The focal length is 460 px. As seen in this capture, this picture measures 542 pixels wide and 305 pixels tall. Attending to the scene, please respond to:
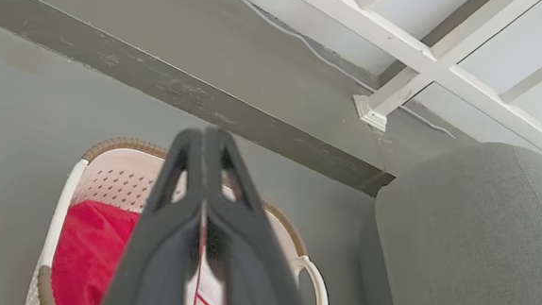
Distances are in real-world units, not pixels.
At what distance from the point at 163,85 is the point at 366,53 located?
57.6 cm

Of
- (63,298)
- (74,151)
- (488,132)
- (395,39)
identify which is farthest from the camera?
(488,132)

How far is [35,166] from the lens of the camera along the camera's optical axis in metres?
0.532

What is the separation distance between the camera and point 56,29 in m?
0.619

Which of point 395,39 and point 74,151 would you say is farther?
point 395,39

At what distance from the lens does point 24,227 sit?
48.6cm

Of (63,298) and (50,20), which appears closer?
(63,298)

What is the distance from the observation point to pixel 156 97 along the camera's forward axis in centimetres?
73.3

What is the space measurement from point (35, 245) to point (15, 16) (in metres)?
0.334

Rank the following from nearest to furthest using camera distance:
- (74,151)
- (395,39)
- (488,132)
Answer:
1. (74,151)
2. (395,39)
3. (488,132)

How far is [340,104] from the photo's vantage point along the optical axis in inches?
38.36

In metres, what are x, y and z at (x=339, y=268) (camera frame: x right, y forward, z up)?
(0.108, 0.792, -0.186)

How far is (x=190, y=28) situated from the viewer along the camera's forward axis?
78.4 centimetres

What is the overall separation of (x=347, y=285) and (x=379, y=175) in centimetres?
24.2

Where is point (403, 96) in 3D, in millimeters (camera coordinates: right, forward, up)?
(261, 974, 114)

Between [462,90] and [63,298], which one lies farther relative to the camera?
[462,90]

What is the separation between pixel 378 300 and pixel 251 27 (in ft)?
1.796

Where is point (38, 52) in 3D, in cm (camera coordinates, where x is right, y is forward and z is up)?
(-34.1, 62.6, 14.8)

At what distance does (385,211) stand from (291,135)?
198mm

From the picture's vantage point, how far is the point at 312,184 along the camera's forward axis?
0.875 m

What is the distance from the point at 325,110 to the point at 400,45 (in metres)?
0.178

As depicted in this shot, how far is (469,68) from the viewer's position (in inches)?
46.61

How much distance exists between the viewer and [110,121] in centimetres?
64.7
